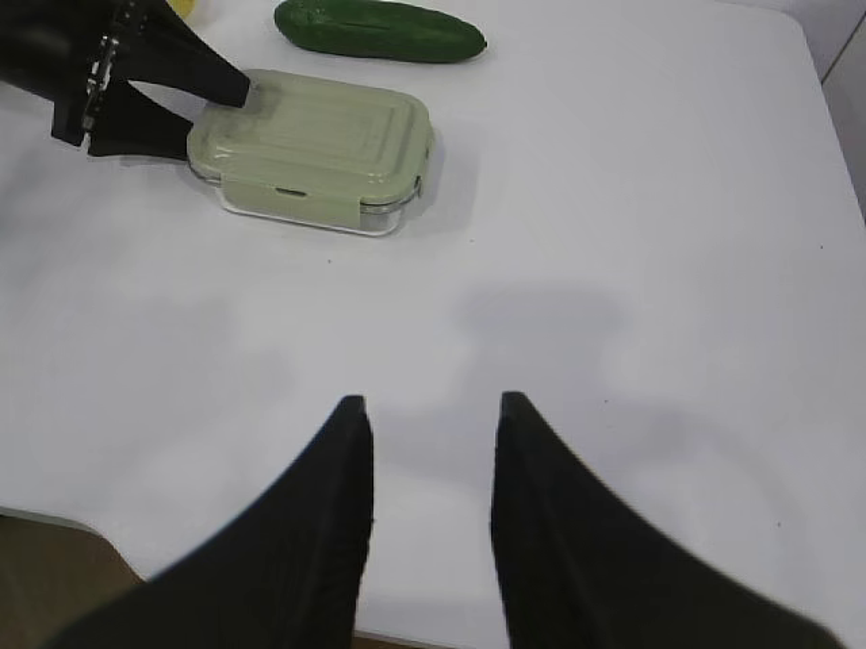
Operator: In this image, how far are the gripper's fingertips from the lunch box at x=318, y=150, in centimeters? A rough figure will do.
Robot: 33
